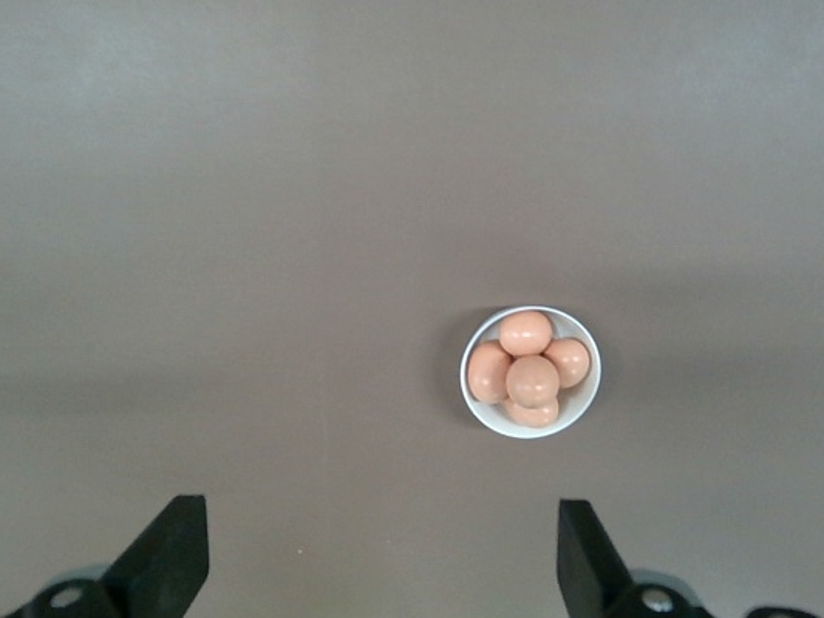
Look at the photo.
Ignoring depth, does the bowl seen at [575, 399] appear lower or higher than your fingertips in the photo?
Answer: higher
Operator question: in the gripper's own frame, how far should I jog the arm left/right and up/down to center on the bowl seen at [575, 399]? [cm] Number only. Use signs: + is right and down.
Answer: 14.4, 7.3
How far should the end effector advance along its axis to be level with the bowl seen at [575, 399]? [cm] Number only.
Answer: 35.0
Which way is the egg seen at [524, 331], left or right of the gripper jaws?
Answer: right
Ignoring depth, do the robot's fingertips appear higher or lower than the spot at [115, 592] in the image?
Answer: higher
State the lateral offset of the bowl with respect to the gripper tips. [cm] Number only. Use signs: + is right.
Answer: 14.4
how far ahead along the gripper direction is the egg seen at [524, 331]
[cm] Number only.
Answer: 33.3
